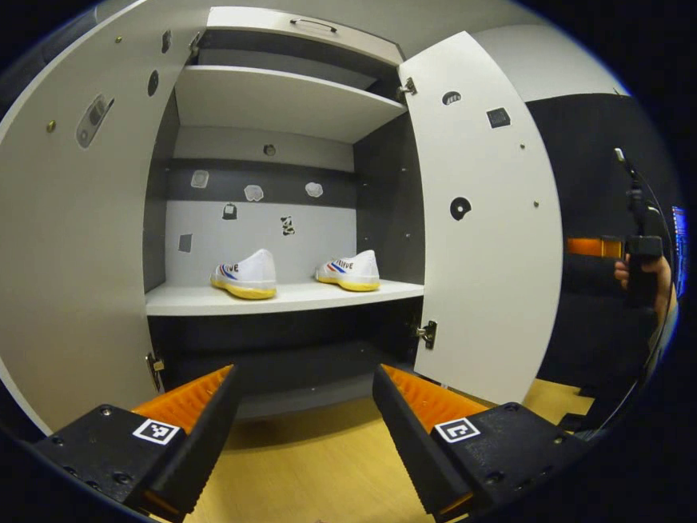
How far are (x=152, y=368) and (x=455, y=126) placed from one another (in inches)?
24.49

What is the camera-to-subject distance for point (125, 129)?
125 millimetres

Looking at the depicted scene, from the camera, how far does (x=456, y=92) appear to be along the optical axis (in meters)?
0.340

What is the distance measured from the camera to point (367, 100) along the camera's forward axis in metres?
0.445

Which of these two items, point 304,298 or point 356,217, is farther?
point 356,217

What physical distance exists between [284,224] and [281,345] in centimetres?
32.6

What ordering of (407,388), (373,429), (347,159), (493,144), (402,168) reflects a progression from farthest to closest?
(347,159) > (402,168) > (373,429) > (493,144) > (407,388)

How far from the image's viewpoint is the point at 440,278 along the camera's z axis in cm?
42.6

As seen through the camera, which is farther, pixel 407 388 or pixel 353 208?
pixel 353 208

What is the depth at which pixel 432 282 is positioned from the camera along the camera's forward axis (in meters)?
0.442

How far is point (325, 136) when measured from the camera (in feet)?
2.024

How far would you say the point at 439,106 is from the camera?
387 mm

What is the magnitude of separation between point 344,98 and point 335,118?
8.7 cm

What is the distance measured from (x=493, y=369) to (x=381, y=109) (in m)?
0.610

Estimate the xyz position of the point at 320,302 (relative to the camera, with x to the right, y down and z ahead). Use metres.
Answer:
(-0.038, 0.064, 0.342)

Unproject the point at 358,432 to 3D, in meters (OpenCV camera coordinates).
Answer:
(0.037, 0.373, 0.391)

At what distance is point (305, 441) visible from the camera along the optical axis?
355 mm

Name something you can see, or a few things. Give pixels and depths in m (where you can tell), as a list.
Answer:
- shoe cabinet (273,207): 0.573 m
- wooden floor (306,470)
